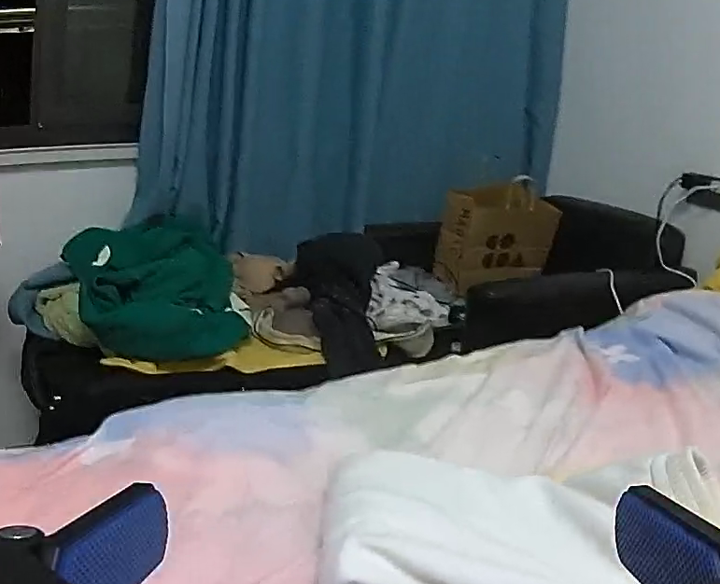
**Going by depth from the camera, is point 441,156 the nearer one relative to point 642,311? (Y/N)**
N.

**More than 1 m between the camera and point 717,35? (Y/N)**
Y.

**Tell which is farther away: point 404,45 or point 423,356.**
Point 404,45.

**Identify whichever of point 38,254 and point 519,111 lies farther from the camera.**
Point 519,111.

